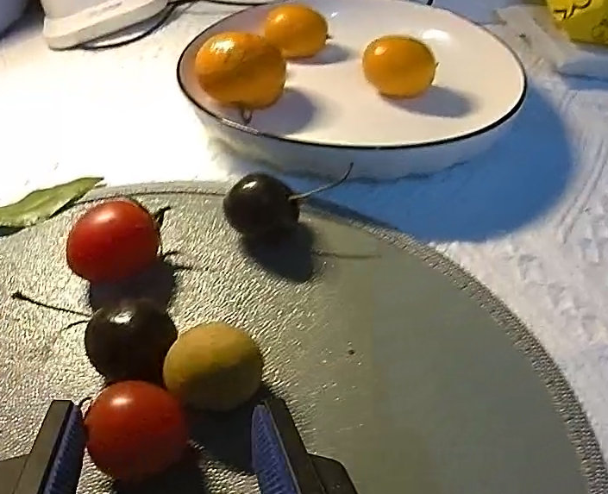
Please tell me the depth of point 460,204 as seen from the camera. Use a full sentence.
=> The distance between the lens and point 460,204 is 220 mm.
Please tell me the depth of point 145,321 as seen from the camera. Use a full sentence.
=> The distance between the lens and point 145,321 is 149 mm.
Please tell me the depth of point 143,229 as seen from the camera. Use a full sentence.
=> The distance between the lens and point 143,229 is 176 mm.
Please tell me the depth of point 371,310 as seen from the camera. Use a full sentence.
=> The distance between the lens and point 371,310 is 177 mm.
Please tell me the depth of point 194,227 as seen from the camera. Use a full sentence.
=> The distance between the lens and point 194,227 is 208 mm.
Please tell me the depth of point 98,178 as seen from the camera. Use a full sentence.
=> The distance between the lens and point 98,178 is 235 mm.
